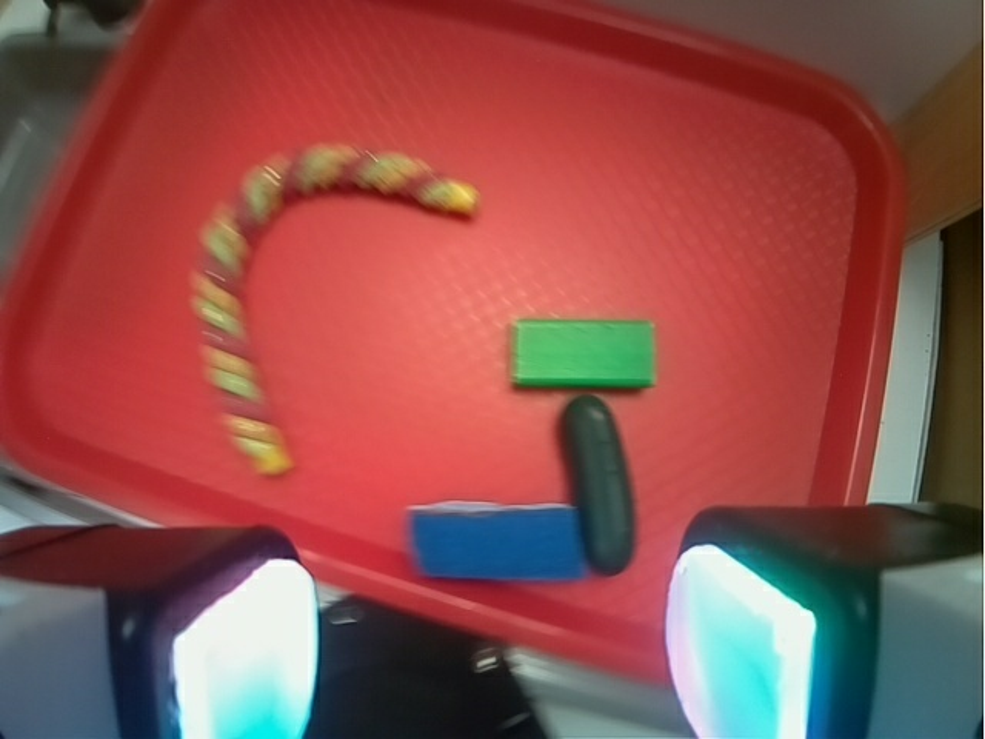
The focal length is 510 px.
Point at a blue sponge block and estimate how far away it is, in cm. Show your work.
Pixel: (464, 539)
Edges: (413, 541), (580, 541)
Size in pixels = 580 − 413 = 167 px
Real size ≈ 6.6 cm
Distance from the camera = focal length × real size ÷ size in pixels = 510 × 6.6 ÷ 167 = 20.2 cm
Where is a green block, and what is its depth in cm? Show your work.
Pixel: (556, 353)
Edges: (513, 354), (654, 354)
Size in pixels = 654 − 513 = 141 px
Real size ≈ 6.2 cm
Distance from the camera = focal length × real size ÷ size in pixels = 510 × 6.2 ÷ 141 = 22.4 cm
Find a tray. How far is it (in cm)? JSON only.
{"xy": [682, 180], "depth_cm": 24.4}
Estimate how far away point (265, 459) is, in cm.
21.9
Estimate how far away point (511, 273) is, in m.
0.237
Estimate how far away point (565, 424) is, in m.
0.213
